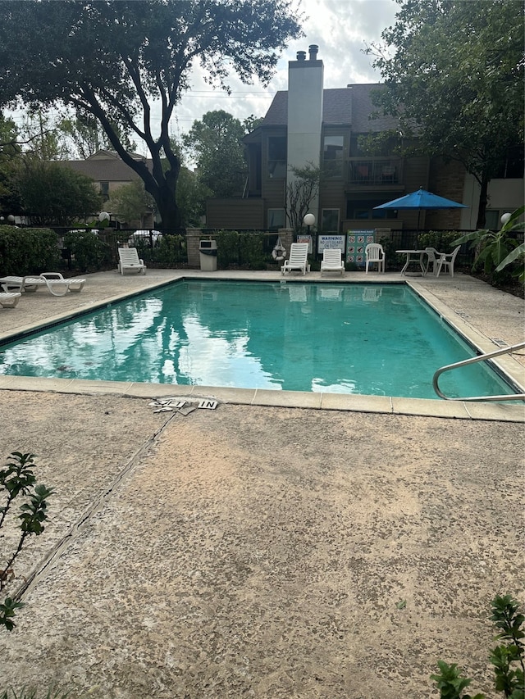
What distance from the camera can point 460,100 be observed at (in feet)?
47.9

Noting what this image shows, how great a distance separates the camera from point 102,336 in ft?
25.9

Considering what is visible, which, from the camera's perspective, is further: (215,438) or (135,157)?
(135,157)

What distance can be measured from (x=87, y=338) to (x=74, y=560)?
5.99 meters

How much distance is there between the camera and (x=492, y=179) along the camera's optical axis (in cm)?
2170

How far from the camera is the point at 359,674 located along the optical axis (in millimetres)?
1605

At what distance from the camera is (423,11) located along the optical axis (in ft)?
52.3

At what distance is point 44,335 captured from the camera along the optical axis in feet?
25.0

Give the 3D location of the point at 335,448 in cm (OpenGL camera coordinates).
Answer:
(52, -71, -332)

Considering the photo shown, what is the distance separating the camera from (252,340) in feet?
25.8

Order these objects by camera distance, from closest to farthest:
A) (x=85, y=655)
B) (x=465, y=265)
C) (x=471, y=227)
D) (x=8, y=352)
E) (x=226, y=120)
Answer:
(x=85, y=655) < (x=8, y=352) < (x=465, y=265) < (x=471, y=227) < (x=226, y=120)

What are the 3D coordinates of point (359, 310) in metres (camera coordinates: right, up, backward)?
(2.16, 0.87, -10.25)

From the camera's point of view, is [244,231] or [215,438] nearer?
[215,438]

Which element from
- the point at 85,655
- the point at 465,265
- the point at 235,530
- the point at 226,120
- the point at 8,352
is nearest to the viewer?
the point at 85,655

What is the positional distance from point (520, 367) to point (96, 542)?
4.84 meters

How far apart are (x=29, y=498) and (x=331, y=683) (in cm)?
193

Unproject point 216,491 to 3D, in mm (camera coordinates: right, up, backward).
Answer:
(-273, -850, -2766)

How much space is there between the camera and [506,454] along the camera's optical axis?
10.6 ft

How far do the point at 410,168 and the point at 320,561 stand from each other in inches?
962

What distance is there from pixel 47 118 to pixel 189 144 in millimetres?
14147

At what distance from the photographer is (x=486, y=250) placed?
8.78m

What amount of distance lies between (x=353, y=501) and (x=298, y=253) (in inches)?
536

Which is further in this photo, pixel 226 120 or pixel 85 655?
pixel 226 120
